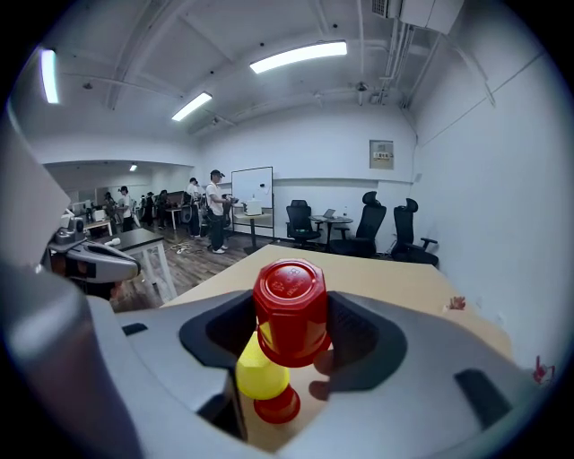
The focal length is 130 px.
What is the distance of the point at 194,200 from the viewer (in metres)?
3.331

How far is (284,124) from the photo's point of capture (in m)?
2.576

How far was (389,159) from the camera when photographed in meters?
2.000

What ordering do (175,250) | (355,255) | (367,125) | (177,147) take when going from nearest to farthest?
(355,255)
(367,125)
(175,250)
(177,147)

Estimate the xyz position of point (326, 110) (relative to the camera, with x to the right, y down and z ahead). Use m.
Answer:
(0.708, -2.339, 2.209)

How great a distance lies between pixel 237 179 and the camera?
307.5 cm

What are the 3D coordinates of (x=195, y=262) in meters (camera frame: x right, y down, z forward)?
(-1.652, 0.630, 1.998)

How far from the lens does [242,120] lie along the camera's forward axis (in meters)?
2.886

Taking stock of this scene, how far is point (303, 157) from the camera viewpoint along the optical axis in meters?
2.590

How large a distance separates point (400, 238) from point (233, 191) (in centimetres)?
348.0

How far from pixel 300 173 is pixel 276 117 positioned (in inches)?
58.61

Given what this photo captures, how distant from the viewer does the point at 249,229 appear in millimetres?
3488

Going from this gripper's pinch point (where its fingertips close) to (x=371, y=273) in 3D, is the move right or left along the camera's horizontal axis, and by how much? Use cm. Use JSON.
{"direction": "right", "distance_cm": 35.7}

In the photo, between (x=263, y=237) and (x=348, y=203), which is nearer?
(x=348, y=203)

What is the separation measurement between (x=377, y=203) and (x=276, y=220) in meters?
2.189

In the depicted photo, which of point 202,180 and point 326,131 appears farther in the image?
point 202,180

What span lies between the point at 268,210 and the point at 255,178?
2.549ft

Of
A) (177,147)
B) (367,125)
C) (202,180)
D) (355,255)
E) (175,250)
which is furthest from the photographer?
(202,180)

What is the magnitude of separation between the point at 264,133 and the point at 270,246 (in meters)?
3.072

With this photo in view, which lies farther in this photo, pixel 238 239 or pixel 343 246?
pixel 238 239

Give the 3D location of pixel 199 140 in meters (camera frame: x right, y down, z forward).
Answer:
(-3.087, -2.855, 3.545)

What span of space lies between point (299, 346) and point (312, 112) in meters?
3.348

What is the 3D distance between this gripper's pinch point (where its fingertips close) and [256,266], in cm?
52.5

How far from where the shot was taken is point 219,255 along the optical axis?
91.72 inches

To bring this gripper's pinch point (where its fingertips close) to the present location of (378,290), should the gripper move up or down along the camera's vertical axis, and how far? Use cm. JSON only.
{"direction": "down", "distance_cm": 18.2}

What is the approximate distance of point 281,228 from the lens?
3.180 meters

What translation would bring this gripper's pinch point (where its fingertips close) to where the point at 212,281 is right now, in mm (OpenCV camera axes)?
(-298, 159, 344)
